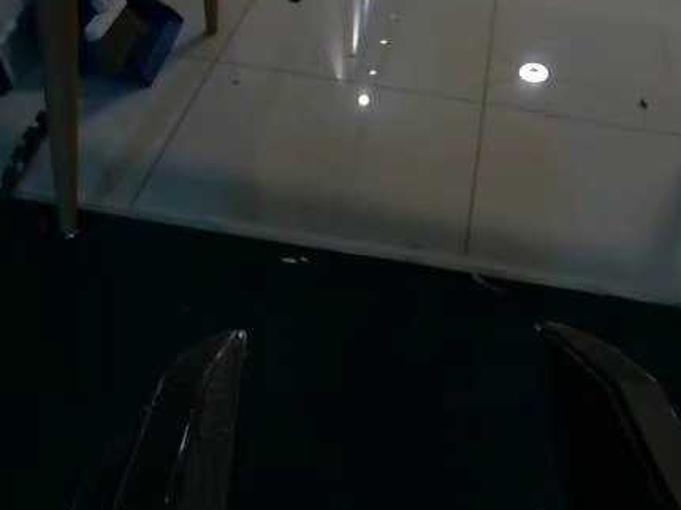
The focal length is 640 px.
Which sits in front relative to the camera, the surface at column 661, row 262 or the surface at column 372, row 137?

Comparing how far the surface at column 661, row 262 and the surface at column 372, row 137 are from the camera, the nearer is the surface at column 661, row 262.

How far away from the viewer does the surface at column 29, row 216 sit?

The distance between the camera and the surface at column 29, row 216 comes out to 1.098 m.

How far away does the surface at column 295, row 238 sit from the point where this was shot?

The camera sees the surface at column 295, row 238 at a depth of 1.080 m.

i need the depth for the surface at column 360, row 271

The distance between the lens and the surface at column 360, row 271 is 1.036 m.

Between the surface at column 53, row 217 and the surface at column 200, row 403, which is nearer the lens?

The nearer to the camera, of the surface at column 200, row 403 and the surface at column 53, row 217, is the surface at column 200, row 403.

